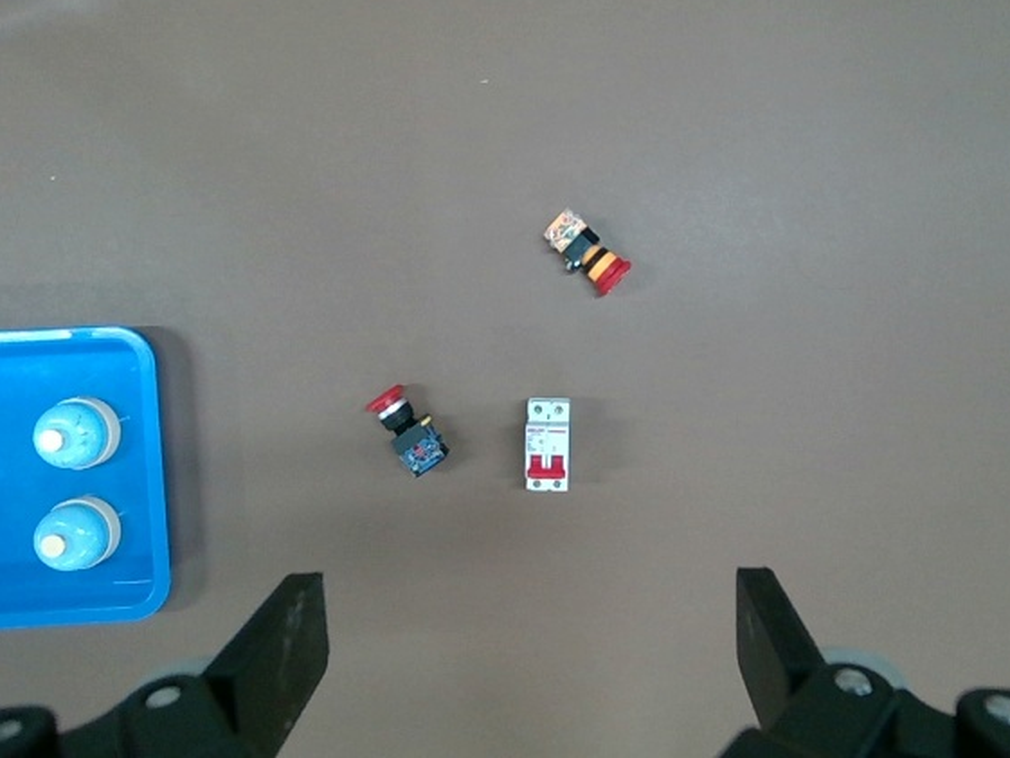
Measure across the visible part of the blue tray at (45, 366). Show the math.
Physical size ≈ 26.3 cm
Opposite edges: (83, 328), (83, 623)
Apparent size = 623 - 328 = 295 px
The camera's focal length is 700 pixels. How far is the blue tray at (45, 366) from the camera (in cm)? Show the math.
Distance = focal length * physical size / apparent size = 700 * 26.3 / 295 = 62.4 cm
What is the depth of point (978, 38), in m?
0.62
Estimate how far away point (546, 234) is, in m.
0.61
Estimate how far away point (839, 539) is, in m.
0.64
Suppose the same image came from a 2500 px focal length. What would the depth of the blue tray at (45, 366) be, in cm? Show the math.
Distance = focal length * physical size / apparent size = 2500 * 26.3 / 295 = 222.9 cm
